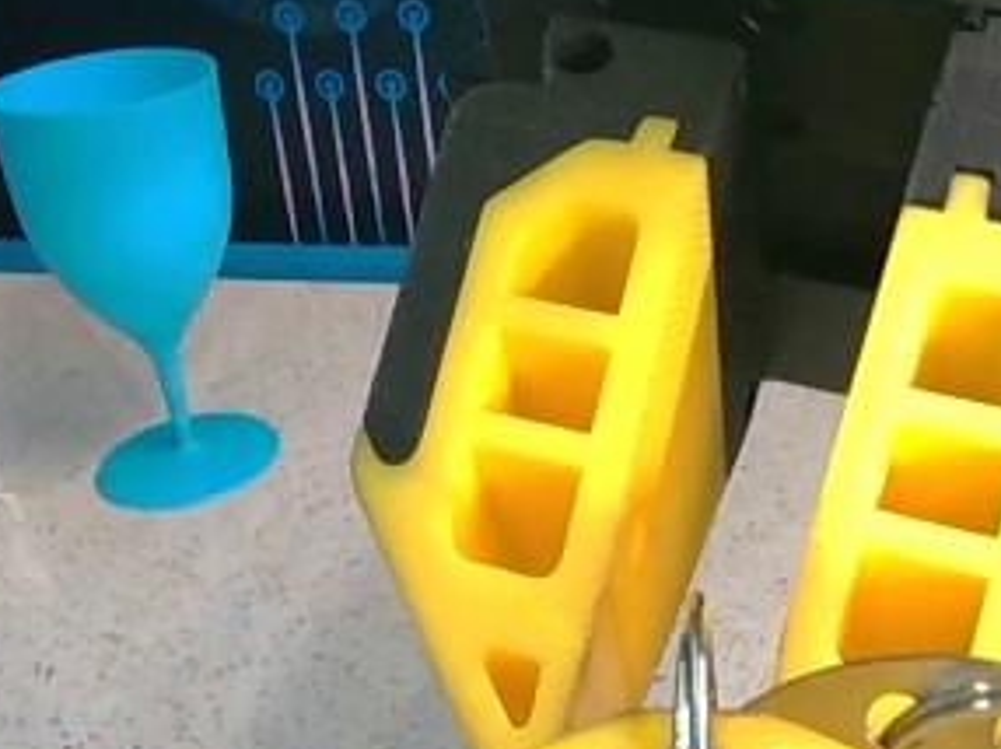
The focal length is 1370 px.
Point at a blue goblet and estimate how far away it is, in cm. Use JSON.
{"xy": [110, 138], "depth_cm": 46.9}
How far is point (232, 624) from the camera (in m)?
0.47
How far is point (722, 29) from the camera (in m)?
0.14
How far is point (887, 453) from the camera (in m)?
0.11
